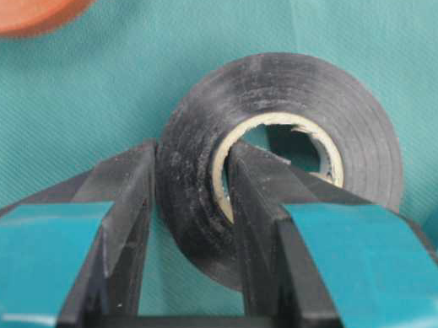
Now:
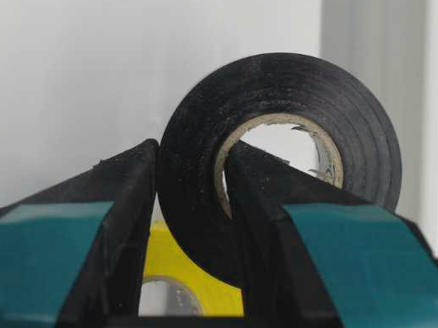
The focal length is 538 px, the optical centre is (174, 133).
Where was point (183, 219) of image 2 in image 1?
moved
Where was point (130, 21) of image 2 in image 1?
out of view
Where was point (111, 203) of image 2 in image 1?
on the gripper
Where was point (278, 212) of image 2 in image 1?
on the gripper
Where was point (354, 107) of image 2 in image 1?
moved
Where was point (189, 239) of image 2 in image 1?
moved
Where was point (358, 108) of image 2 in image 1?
moved
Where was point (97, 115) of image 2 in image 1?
out of view
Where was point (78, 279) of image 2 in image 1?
on the gripper
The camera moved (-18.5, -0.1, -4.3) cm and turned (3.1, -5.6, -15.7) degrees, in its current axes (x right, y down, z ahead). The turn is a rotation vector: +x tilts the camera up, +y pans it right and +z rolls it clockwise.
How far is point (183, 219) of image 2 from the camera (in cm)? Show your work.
Same point in image 1: it moved, so can't triangulate
Depth by eye ≈ 14.4 cm
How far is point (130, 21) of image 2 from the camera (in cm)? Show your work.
Same point in image 1: out of view, so can't triangulate
Depth by eye ≈ 24.3 cm
